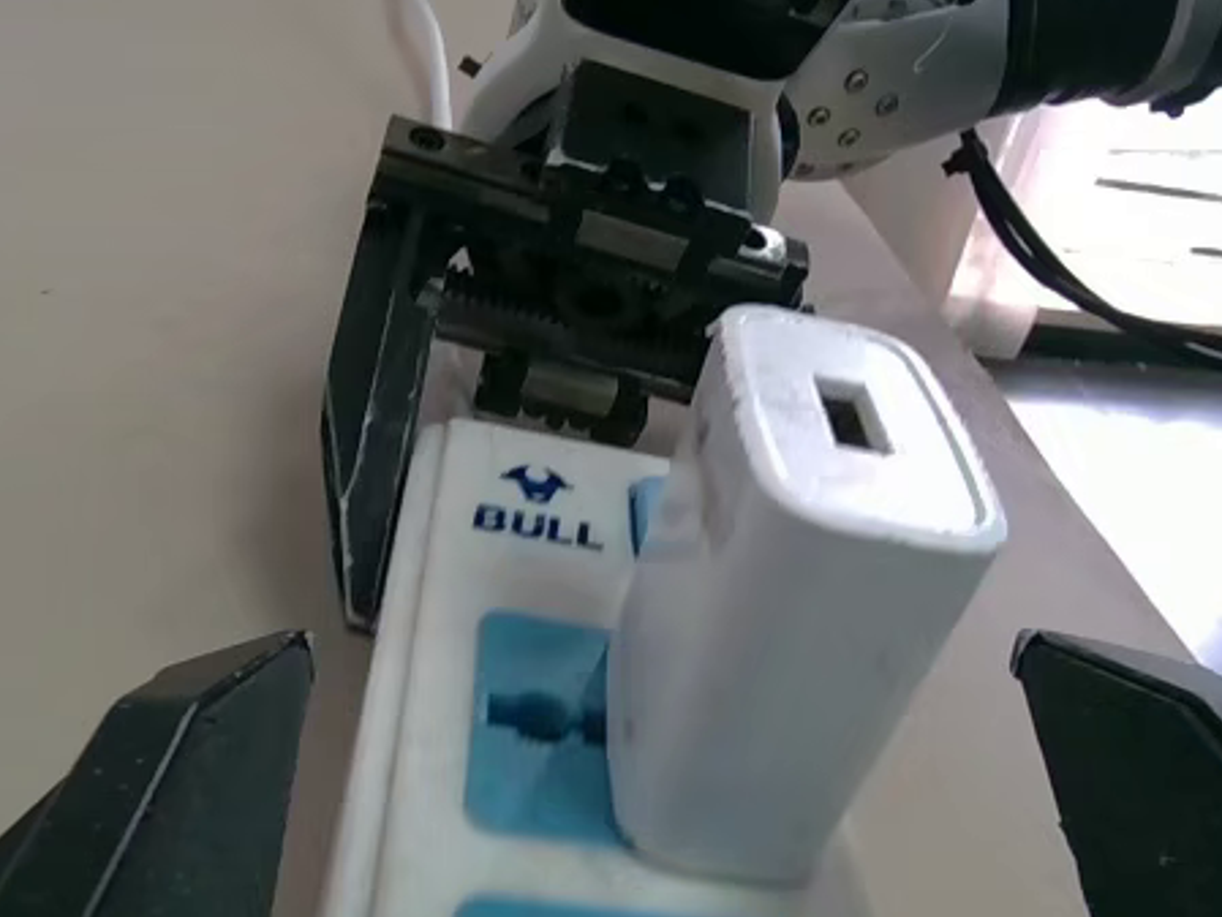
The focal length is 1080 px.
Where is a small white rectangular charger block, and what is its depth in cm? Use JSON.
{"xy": [823, 537], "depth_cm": 8.8}
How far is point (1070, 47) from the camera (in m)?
0.273
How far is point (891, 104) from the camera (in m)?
0.283
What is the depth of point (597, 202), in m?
0.181
